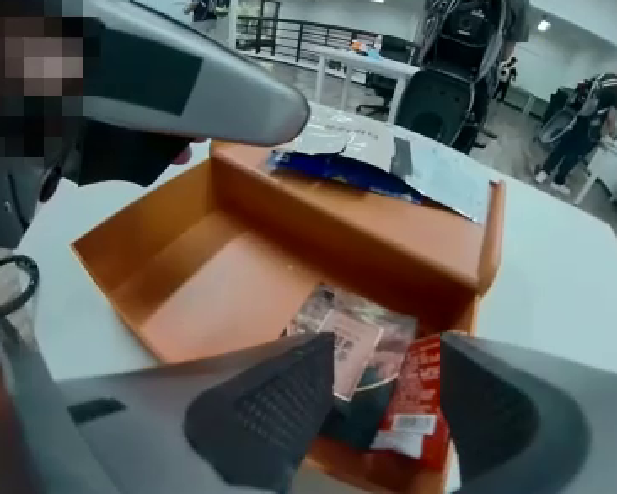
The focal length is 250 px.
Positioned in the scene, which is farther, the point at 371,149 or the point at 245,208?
the point at 245,208

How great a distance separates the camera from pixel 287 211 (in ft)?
0.627

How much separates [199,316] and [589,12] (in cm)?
481.7

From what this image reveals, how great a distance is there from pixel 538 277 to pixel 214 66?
336 millimetres

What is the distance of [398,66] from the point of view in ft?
5.363

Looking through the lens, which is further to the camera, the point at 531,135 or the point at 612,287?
the point at 531,135

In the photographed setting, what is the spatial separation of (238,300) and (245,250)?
45 mm

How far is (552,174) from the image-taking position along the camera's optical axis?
188.0 centimetres

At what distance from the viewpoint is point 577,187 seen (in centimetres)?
193.9

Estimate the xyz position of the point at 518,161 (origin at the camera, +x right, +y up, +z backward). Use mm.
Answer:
(2539, 1031, -2301)

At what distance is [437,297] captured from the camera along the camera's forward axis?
149mm

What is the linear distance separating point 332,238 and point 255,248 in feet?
0.237

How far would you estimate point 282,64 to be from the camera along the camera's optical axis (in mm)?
4674

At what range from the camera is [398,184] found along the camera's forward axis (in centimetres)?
17.5

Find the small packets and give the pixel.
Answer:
(364, 354)

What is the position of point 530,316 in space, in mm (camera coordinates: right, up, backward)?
(206, -77, -184)

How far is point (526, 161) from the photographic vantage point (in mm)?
2362

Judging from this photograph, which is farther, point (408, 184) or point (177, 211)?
point (177, 211)
